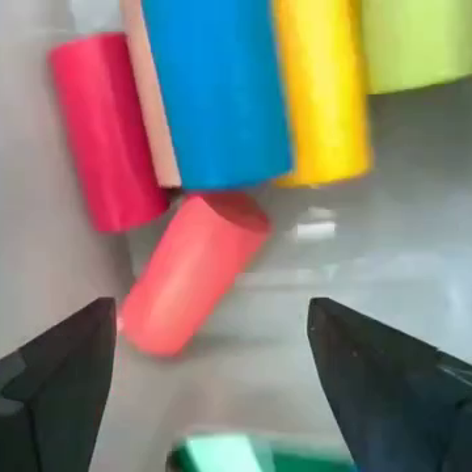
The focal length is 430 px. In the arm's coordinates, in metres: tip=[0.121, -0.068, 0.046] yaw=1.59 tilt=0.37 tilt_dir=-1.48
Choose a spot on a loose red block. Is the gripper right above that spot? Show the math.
Loose red block: pixel (192, 273)
Where the gripper would land: (242, 266)
Offset right in the image: about -0.015 m
Offset up in the image: about -0.003 m
Image right, in the arm's axes = (cos(yaw), sin(yaw)) = (cos(1.59), sin(1.59)) = (-0.019, 1.000)
Image up, in the arm's axes = (-sin(yaw), cos(yaw)) = (-1.000, -0.019)
Move = offset right * image right + offset up * image up = -0.015 * (-0.019, 1.000) + (-0.003) * (-1.000, -0.019) = (0.003, -0.015) m
Target = tip + move = (0.121, -0.068) + (0.003, -0.015) = (0.124, -0.083) m
Length of the move = sqrt(0.003^2 + (-0.015)^2) = 0.015 m
Lined up (within 0.02 m)? 0.015 < 0.02, so yes
